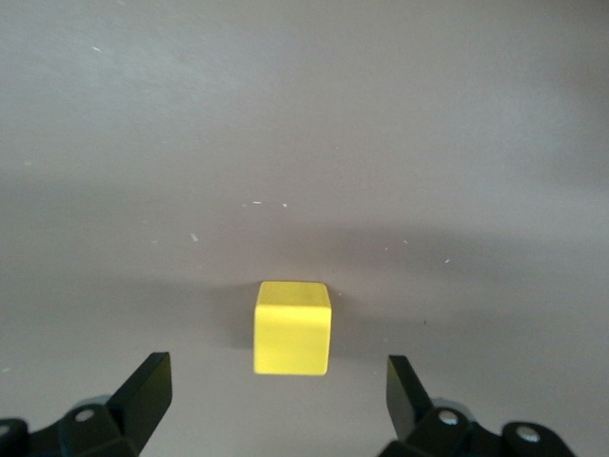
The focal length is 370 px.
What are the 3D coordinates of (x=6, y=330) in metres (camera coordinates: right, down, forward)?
(-0.239, 0.080, 0.290)

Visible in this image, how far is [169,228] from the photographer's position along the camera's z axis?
0.902 ft

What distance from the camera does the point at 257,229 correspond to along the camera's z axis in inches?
10.88

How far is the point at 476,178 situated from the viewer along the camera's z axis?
0.27m

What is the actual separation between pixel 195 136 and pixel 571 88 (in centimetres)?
26.9

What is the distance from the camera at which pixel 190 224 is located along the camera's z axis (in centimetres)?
27.4

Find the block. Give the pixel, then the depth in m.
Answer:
[291,327], 0.239 m

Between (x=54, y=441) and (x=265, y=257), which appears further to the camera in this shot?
(x=265, y=257)

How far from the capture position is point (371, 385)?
305 mm

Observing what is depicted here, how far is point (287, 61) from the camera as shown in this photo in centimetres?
25.2

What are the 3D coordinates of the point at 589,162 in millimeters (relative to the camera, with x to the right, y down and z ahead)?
(209, -50, 270)

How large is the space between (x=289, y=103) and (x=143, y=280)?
17.3 cm

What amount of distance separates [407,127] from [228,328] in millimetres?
205

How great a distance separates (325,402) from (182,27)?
30.5 cm

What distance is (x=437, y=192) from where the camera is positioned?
0.27 metres

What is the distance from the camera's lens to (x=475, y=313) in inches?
11.54

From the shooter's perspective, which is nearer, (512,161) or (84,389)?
(512,161)

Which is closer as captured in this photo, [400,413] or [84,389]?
[400,413]
